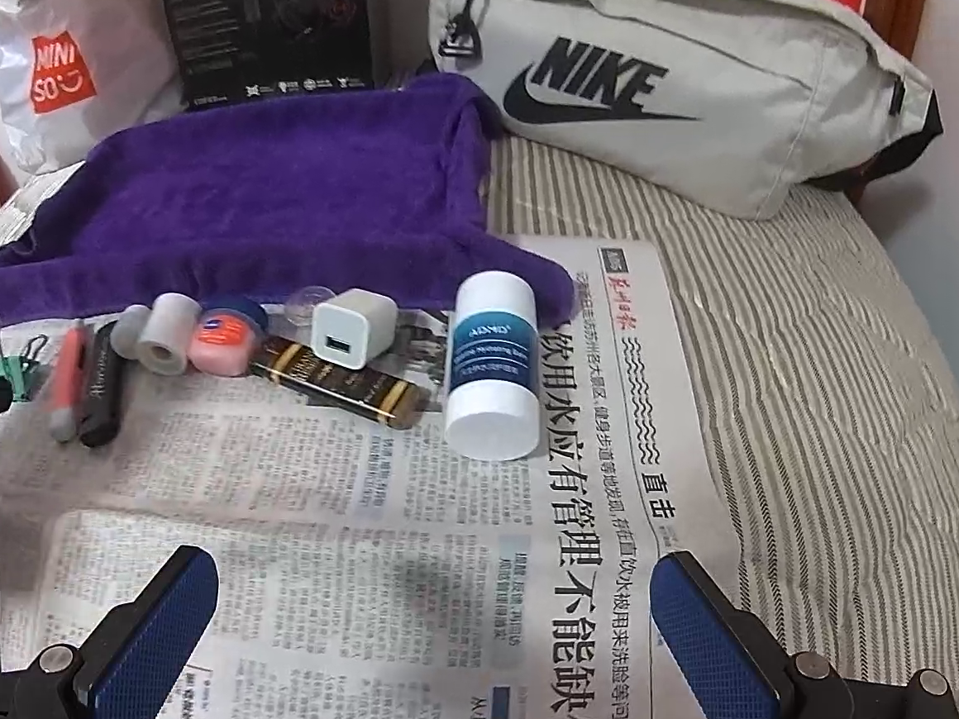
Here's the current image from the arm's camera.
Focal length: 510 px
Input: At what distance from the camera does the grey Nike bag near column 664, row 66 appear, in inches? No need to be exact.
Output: roughly 10 inches
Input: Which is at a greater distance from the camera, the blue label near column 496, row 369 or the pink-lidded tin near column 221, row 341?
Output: the pink-lidded tin
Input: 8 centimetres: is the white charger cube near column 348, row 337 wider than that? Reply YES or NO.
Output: NO
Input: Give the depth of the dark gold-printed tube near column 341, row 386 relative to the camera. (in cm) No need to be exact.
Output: roughly 21 centimetres
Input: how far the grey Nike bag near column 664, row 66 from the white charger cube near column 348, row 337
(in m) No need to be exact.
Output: roughly 0.27 metres
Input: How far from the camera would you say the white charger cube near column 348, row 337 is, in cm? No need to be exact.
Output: roughly 21 centimetres
